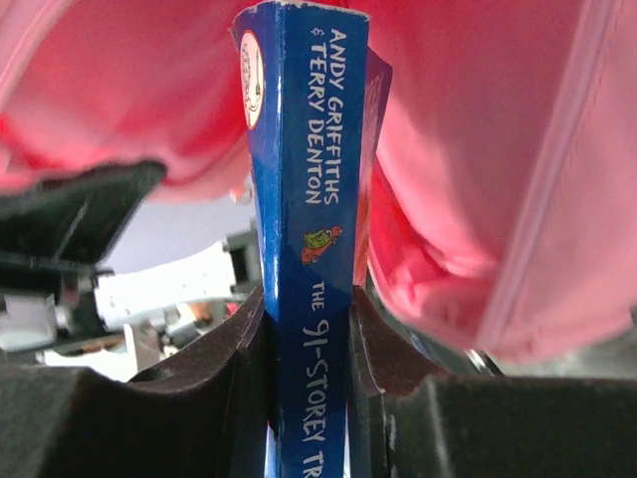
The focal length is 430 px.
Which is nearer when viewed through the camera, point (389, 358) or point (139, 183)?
point (389, 358)

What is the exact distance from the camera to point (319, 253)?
107 mm

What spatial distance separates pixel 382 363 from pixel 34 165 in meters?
0.20

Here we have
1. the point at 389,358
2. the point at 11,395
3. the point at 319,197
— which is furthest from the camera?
the point at 319,197

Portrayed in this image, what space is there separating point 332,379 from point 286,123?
0.222ft

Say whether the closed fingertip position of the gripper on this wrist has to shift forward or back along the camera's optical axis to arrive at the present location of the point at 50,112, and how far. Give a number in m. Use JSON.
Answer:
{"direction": "forward", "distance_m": 0.036}

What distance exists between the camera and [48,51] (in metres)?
0.17

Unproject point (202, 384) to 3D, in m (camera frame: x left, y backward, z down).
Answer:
(0.016, -0.062, 0.021)

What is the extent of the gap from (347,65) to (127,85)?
0.455ft

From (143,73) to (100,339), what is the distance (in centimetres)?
43.3

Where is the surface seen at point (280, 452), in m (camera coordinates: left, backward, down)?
(0.010, -0.117, 0.058)

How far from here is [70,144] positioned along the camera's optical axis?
0.20m

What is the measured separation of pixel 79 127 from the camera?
19.8cm

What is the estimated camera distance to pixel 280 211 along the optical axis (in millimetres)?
101

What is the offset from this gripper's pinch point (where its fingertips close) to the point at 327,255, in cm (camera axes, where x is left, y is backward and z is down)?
(-0.4, 4.2, -1.4)

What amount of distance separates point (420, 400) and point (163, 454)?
34mm

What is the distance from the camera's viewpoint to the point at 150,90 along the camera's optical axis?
0.666 feet

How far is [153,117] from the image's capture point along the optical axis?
0.699 ft

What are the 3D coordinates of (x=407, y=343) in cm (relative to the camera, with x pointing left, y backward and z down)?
(-1.9, -9.1, 2.2)

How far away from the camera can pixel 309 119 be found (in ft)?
0.32

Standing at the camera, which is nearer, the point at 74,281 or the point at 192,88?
the point at 192,88

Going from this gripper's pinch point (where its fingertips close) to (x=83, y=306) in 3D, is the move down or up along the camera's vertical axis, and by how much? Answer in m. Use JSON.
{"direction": "down", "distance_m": 0.065}

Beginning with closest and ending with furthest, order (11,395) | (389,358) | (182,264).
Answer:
(11,395) → (389,358) → (182,264)

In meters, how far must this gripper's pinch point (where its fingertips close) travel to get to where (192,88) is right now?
0.13

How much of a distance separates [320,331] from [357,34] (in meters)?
0.07

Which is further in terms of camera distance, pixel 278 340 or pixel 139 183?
pixel 139 183

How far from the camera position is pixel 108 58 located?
0.18 m
